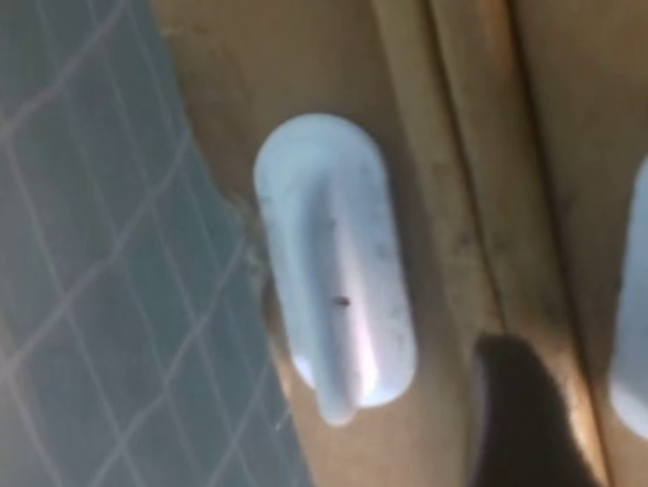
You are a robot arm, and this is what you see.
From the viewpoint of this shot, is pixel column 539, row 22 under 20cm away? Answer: yes
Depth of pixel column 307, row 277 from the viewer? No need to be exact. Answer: 11cm
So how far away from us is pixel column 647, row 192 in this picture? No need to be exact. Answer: 10cm
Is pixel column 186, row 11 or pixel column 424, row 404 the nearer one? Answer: pixel column 186, row 11
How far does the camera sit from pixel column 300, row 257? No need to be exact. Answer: 11cm
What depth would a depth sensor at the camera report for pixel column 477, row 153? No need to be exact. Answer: 11cm
